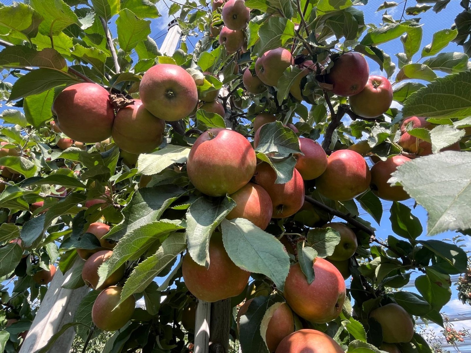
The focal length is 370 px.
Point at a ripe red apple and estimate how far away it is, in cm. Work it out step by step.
Position in the image: (221, 162)
Opposite edges: (192, 183), (249, 142)
Span in pixels = √((249 − 192)² + (183 − 142)²) = 70 px
True span ≈ 8.3 cm
Distance from the camera = focal length × true span / span in pixels = 370 × 8.3 / 70 = 43.9 cm
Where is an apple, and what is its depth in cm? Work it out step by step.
Position in the image: (215, 274)
Opposite edges: (182, 265), (247, 283)
Span in pixels = √((247 − 182)² + (283 − 265)²) = 67 px
True span ≈ 7.5 cm
Distance from the camera = focal length × true span / span in pixels = 370 × 7.5 / 67 = 41.4 cm
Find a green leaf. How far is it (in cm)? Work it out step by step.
Position in the image: (255, 250)
Opposite edges: (222, 222), (287, 275)
Span in pixels = √((287 − 222)² + (275 − 222)²) = 84 px
True span ≈ 8.2 cm
Distance from the camera = focal length × true span / span in pixels = 370 × 8.2 / 84 = 36.1 cm
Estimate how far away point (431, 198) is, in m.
0.259
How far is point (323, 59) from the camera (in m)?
0.622
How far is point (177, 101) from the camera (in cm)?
51.8
